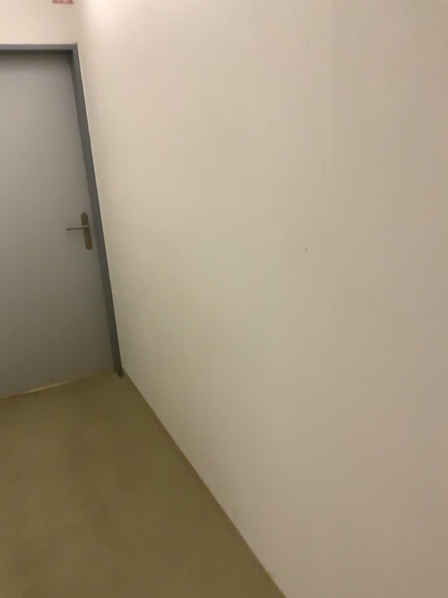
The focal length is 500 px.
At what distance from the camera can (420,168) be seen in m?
0.80

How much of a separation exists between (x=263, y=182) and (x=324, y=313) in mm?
374

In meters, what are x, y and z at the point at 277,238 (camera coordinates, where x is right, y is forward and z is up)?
(0.14, 1.24, 0.13)

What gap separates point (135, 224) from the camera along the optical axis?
7.86 feet

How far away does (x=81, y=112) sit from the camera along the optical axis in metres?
2.92

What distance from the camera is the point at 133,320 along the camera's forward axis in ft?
9.29

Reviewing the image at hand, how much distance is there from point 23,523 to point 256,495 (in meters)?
1.07

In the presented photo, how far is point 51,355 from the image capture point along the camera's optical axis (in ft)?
10.6

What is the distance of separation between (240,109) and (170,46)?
52cm

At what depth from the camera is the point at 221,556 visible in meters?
1.84

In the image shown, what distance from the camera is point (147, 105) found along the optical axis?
1930 millimetres

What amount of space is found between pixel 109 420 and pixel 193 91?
6.29ft

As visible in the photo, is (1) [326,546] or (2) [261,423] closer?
(1) [326,546]

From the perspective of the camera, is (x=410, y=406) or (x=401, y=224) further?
(x=410, y=406)

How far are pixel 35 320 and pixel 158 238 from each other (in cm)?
143

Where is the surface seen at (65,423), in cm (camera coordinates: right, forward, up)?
(-89, 281, -73)

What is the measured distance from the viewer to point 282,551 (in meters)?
1.55

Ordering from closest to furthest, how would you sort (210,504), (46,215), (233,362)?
(233,362)
(210,504)
(46,215)

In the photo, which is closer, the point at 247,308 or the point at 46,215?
the point at 247,308

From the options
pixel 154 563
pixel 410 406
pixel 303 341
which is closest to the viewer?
pixel 410 406

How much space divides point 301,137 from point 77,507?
5.99 feet

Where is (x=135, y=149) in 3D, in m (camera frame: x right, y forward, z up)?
(-0.38, 2.17, 0.62)

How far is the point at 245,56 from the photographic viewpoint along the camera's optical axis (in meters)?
1.23
